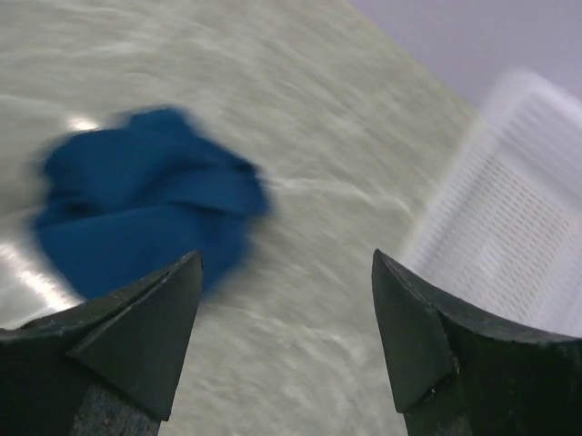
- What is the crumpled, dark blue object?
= It appears to be a piece of cloth.
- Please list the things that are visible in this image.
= Blue cloth, white container, grey surface, black gripper fingers
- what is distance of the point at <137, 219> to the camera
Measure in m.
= 0.295
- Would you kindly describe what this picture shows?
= A blurry view from above shows a crumpled dark blue cloth and a white container on a shiny grey surface, with two black gripper fingers in the foreground.
